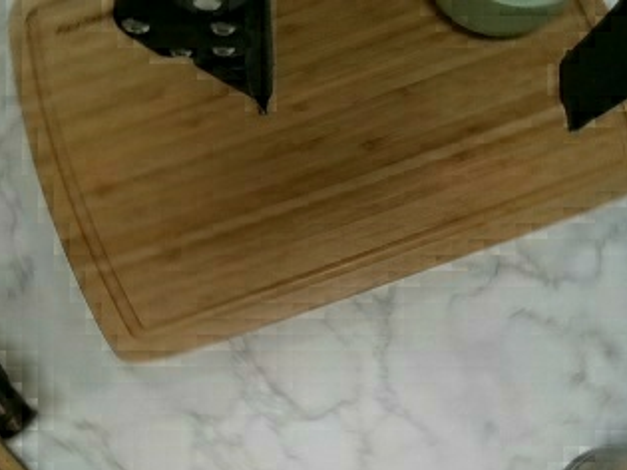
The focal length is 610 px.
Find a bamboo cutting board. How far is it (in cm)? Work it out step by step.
Position in the image: (239, 216)
Endpoints: (45, 192), (575, 40)
Apparent size = sqrt((575 - 45)**2 + (192 - 40)**2) = 551 px
True size ~ 39.9 cm
Distance = focal length * true size / apparent size = 610 * 39.9 / 551 = 44.2 cm
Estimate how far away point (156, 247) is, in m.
0.42
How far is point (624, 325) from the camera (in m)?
0.44
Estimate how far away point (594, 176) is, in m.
0.45
